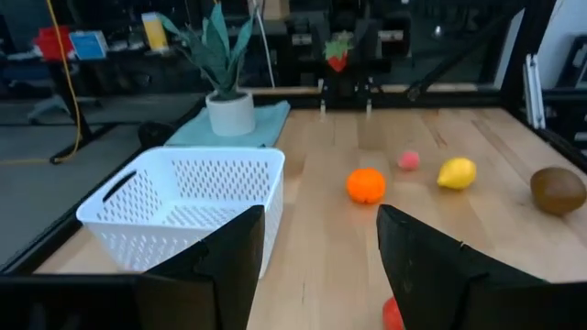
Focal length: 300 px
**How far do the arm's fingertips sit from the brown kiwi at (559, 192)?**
39.2 cm.

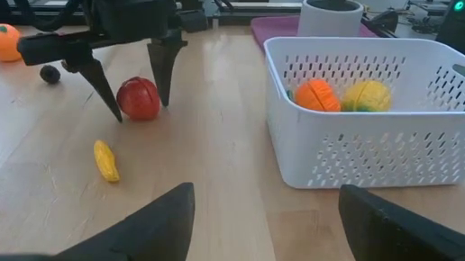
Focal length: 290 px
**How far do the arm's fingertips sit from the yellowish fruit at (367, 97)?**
24.3 cm.

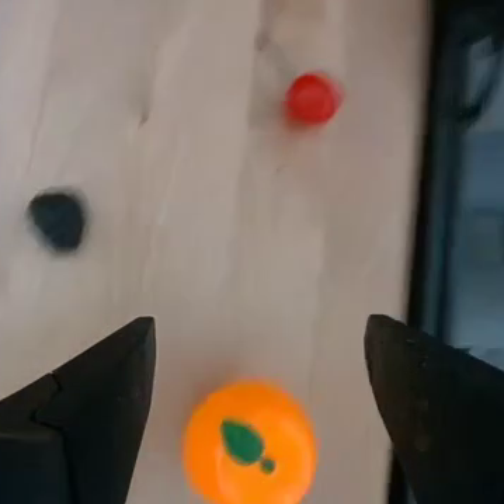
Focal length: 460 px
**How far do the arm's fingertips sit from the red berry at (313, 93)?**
13.9 cm.

